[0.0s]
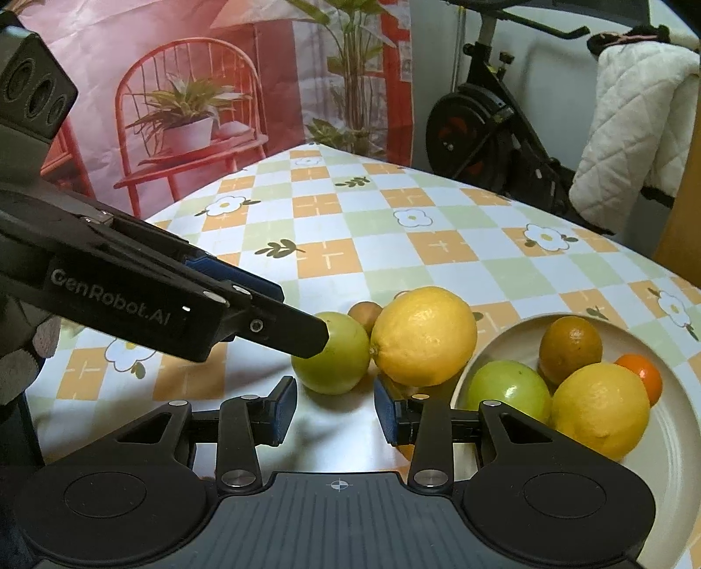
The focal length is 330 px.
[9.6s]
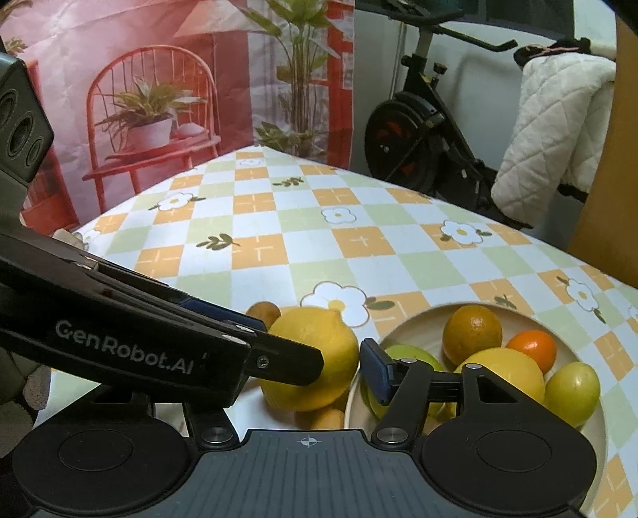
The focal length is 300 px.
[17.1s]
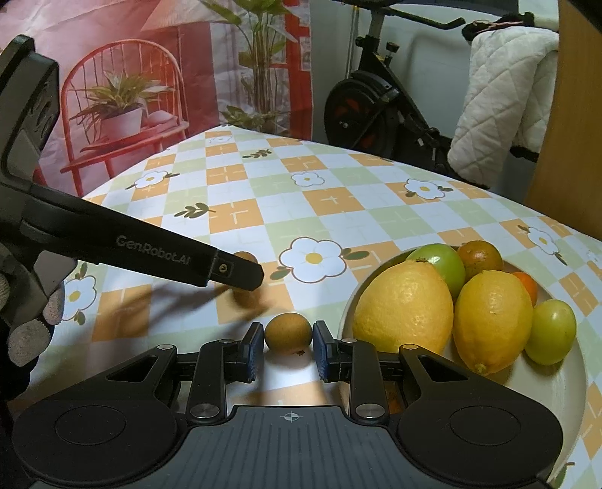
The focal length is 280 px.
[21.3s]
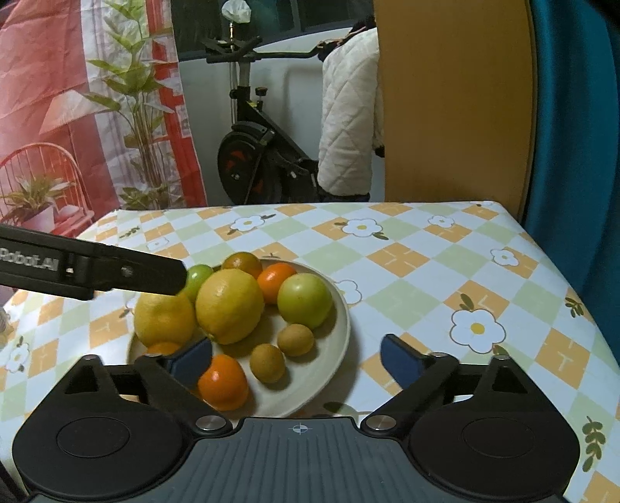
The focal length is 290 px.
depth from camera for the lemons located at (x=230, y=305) Estimated at 21.3 centimetres.
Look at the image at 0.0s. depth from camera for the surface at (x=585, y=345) It's 14.6 centimetres away.
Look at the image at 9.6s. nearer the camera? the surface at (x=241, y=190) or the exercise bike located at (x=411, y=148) The surface at (x=241, y=190), by the look of it.
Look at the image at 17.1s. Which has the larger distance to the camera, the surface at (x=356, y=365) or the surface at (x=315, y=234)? The surface at (x=315, y=234) is further.
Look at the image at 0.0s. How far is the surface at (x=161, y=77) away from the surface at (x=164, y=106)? I get 8.3 centimetres.
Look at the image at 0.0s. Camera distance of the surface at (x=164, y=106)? The camera is 64.7 centimetres from the surface at (x=164, y=106).
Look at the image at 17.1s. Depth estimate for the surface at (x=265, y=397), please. Close to 15.1 centimetres.
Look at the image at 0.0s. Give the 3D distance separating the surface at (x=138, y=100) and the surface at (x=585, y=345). That's roughly 96.8 centimetres.
